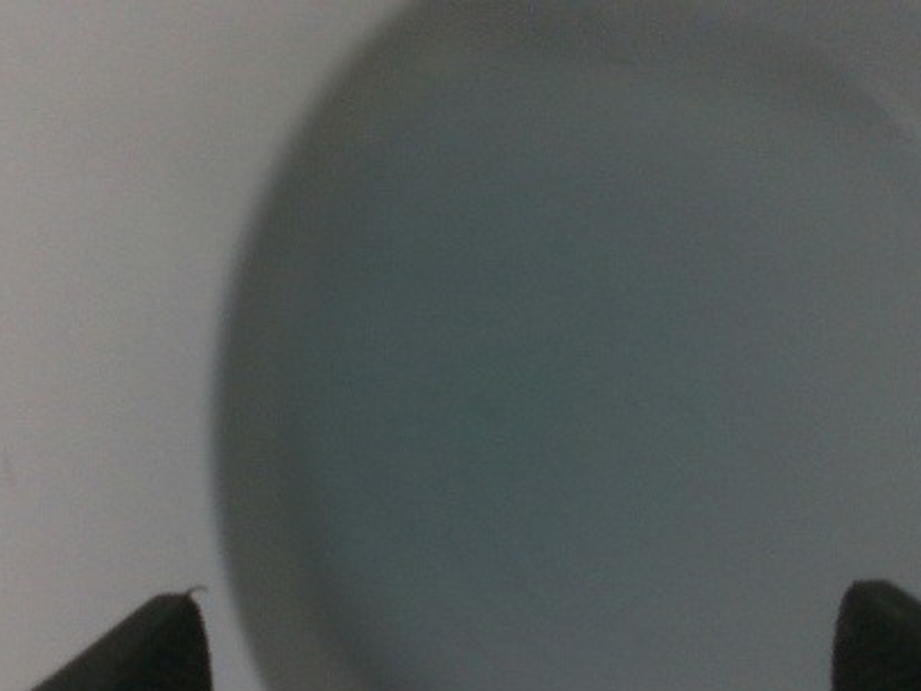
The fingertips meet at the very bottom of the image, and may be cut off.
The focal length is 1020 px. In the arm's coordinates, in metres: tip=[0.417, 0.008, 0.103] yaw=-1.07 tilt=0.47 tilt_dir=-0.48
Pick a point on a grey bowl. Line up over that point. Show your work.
Grey bowl: pixel (667, 362)
Going straight down, the gripper lands at: (346, 536)
Gap right in the image ≈ 0.070 m
Gap up in the image ≈ 0.029 m
Image right, in the arm's axes = (cos(yaw), sin(yaw)) = (cos(-1.07), sin(-1.07)) = (0.480, -0.877)
Image up, in the arm's axes = (-sin(yaw), cos(yaw)) = (0.877, 0.480)
Move = gap right × image right + gap up × image up = 0.070 × (0.480, -0.877) + 0.029 × (0.877, 0.480) = (0.059, -0.047) m
Goal = tip + move = (0.417, 0.008) + (0.059, -0.047) = (0.476, -0.039) m
Length of the move = √(0.059² + (-0.047)²) = 0.075 m
Lined up before moving (within 0.02 m)? 0.075 ≥ 0.02, so no
